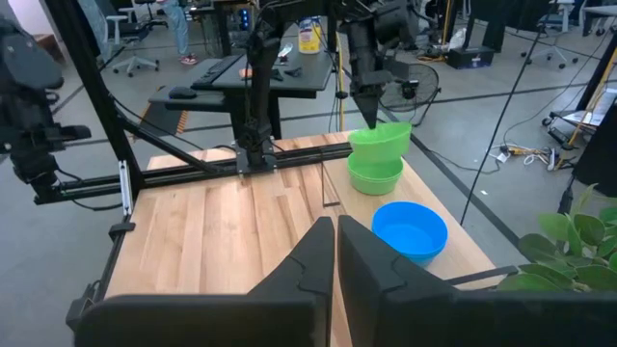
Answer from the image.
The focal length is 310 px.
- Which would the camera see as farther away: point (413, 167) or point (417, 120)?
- Point (417, 120).
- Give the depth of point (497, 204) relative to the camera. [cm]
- 205 centimeters.
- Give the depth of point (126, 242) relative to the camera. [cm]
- 76 centimeters.
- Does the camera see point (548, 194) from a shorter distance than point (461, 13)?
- Yes.
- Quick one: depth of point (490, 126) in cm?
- 285 centimeters.
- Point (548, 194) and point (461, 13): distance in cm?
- 330 centimeters.
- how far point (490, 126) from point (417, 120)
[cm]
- 64 centimeters.
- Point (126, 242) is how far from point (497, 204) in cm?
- 214 centimeters.
